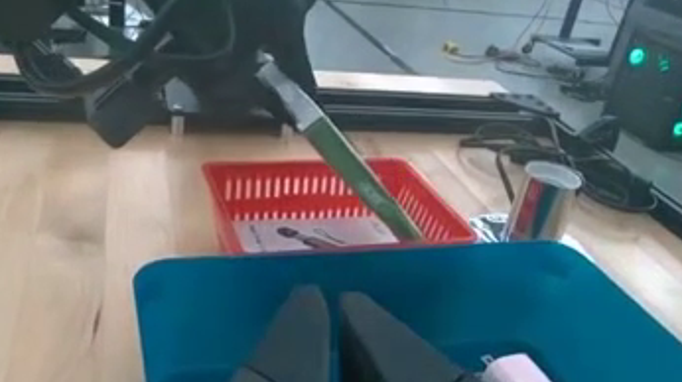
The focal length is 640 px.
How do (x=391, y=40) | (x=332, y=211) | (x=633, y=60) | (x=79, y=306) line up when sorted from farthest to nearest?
(x=391, y=40) → (x=633, y=60) → (x=332, y=211) → (x=79, y=306)

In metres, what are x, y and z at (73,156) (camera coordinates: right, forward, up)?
(-0.224, 0.522, 0.029)

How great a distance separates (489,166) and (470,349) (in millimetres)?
290

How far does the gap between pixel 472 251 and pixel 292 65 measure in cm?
14.6

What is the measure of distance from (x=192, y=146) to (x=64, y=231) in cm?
17.3

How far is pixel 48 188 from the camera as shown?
0.471 metres

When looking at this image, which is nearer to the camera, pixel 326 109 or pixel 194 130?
pixel 194 130

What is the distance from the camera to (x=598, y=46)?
4083 millimetres

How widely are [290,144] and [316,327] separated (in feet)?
1.759

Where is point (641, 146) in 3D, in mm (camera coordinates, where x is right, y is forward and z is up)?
(1541, 3428, 225)

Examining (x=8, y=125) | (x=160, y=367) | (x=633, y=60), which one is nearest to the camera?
(x=160, y=367)

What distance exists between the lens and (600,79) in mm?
3921

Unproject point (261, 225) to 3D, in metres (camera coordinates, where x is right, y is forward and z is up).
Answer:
(-0.056, 0.443, -0.024)

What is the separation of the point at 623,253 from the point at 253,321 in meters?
0.337

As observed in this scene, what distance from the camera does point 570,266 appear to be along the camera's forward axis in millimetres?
378

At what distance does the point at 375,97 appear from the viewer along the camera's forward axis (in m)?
0.723

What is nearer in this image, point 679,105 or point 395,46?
point 679,105

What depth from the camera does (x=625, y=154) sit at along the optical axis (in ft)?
10.844

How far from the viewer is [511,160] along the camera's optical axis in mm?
662

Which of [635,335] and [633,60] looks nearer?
[635,335]

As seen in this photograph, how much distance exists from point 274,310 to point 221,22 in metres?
0.150

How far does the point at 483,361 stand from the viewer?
1.249 feet

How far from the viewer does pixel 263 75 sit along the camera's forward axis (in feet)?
1.168
